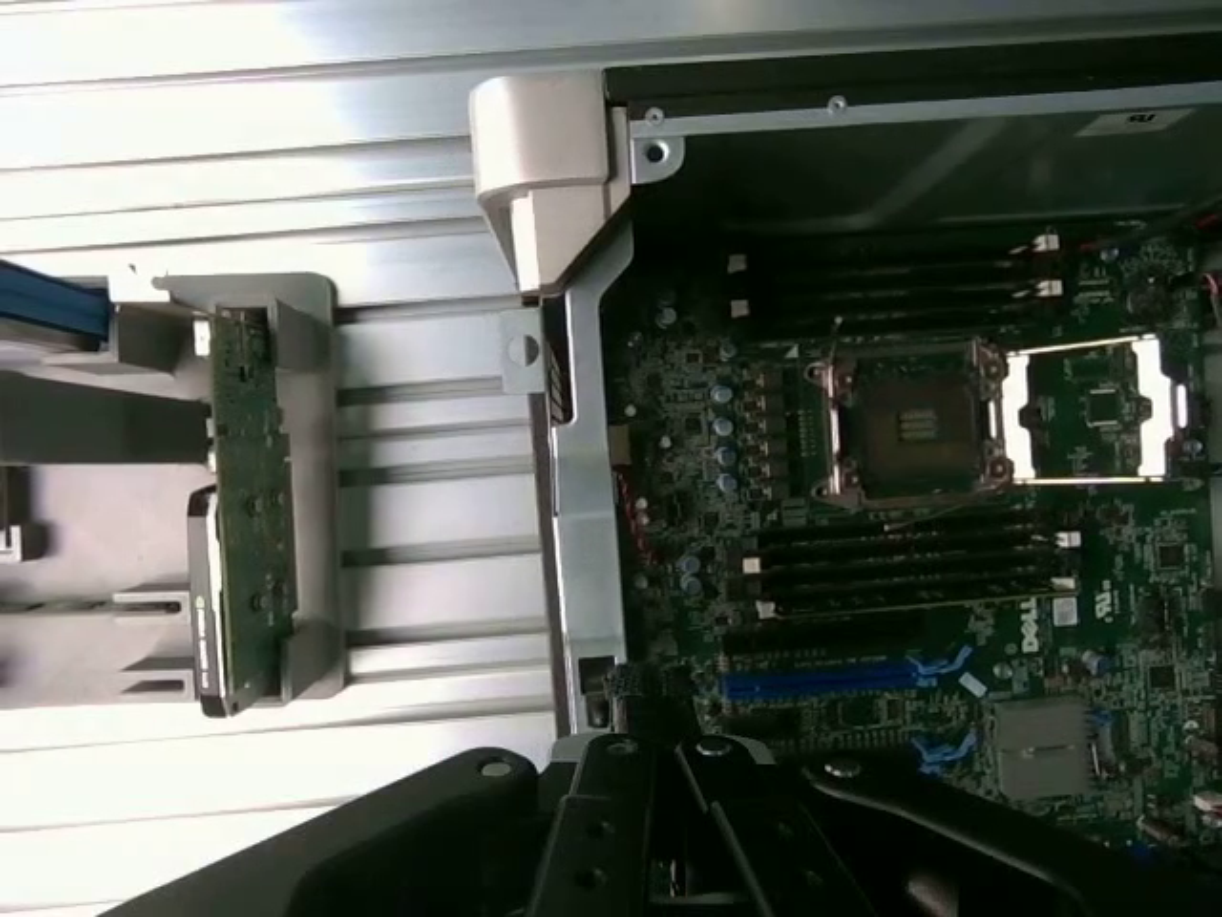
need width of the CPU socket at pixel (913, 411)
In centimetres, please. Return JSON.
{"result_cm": 8.2}
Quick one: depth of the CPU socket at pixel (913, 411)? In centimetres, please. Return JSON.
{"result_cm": 35.3}
